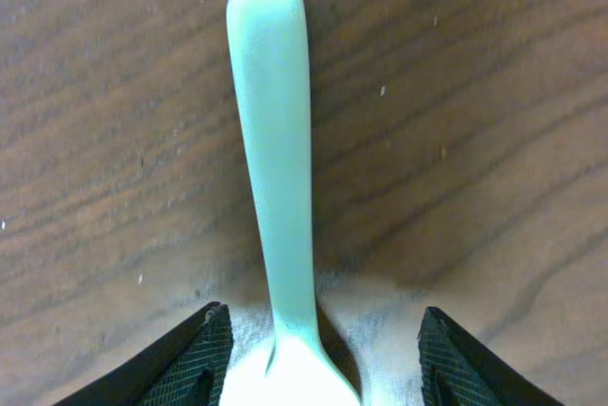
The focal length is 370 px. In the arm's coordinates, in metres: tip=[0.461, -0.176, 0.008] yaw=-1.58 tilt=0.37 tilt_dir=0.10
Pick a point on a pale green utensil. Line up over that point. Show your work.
Pale green utensil: pixel (265, 21)
Spot straight below the gripper: (323, 310)
Error right in the picture ~ -0.017 m
Error up in the picture ~ 0.084 m
Picture right, in the arm's axes = (cos(yaw), sin(yaw)) = (cos(-1.58), sin(-1.58)) = (-0.009, -1.000)
Picture up, in the arm's axes = (-sin(yaw), cos(yaw)) = (1.000, -0.009)
Move = error right * picture right + error up * picture up = -0.017 * (-0.009, -1.000) + 0.084 * (1.000, -0.009) = (0.084, 0.016) m
Target = tip + move = (0.461, -0.176) + (0.084, 0.016) = (0.545, -0.160) m
Length of the move = sqrt(0.084**2 + 0.016**2) = 0.086 m
Already lined up (within 0.02 m)? 0.086 >= 0.02, so no
